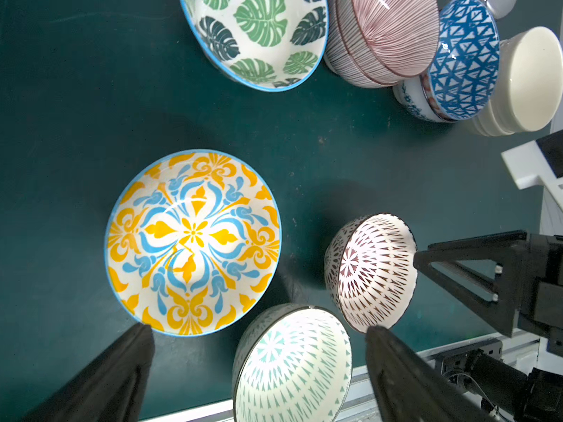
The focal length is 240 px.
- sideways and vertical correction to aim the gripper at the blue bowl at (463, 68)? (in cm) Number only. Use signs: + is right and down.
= 25.4, -9.7
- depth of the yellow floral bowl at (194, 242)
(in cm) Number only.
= 20.0
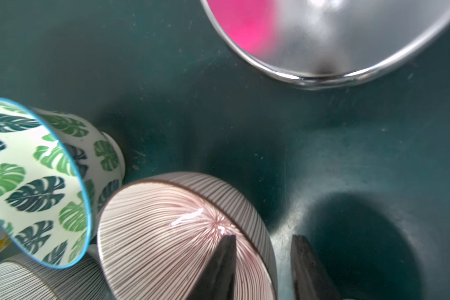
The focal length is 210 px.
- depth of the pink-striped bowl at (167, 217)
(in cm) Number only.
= 14.1
